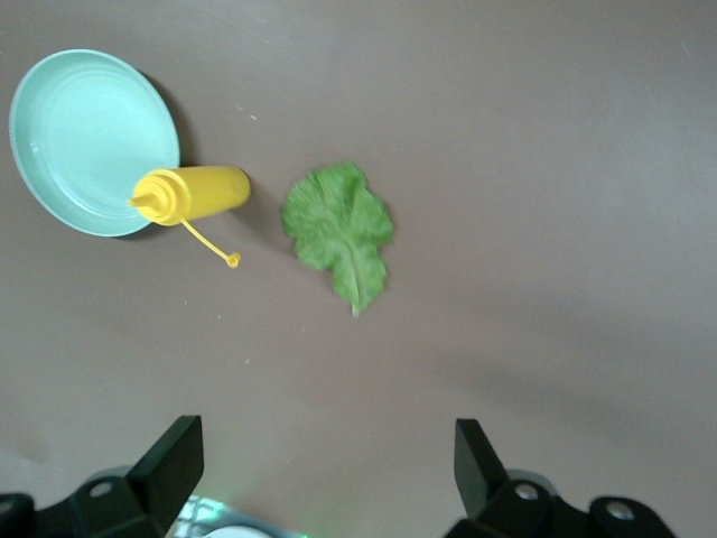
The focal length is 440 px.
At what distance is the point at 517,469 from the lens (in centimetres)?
53.1

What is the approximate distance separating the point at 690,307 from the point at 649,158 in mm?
168

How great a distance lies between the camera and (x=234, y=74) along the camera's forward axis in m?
0.460

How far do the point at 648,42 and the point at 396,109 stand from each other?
242mm

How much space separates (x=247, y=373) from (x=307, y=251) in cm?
19.1

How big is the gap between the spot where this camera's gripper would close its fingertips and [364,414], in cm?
40.1

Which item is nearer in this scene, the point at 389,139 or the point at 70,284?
the point at 389,139

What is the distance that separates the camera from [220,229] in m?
0.507

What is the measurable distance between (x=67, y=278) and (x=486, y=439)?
1.949 ft

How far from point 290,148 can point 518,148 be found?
239 millimetres

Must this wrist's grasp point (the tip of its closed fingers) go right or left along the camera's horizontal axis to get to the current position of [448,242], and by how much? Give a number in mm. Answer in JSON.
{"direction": "right", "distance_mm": 106}

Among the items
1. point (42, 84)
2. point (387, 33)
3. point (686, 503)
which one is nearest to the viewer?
point (387, 33)

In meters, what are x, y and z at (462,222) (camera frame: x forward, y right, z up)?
(0.468, 0.109, 0.052)

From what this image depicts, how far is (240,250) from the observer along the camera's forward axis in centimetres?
51.1

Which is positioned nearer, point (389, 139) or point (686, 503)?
point (389, 139)

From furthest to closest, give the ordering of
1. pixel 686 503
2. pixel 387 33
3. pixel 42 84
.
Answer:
pixel 686 503, pixel 42 84, pixel 387 33

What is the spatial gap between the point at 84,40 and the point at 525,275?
548mm

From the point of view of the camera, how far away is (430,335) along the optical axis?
0.506 meters

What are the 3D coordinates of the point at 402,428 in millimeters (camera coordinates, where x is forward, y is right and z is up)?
(543, 52, -198)

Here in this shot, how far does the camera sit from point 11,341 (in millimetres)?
591

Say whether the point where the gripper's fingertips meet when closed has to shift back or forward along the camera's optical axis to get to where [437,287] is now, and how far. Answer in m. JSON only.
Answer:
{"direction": "forward", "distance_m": 0.326}

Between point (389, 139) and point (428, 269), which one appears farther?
point (428, 269)

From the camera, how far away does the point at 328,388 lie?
54.3cm

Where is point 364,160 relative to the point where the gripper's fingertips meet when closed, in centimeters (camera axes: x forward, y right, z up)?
(30.1, 1.4, 17.8)

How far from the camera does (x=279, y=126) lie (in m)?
0.467

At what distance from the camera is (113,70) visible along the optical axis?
18.28 inches

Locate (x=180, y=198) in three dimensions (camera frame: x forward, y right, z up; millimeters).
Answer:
(358, -149, 60)
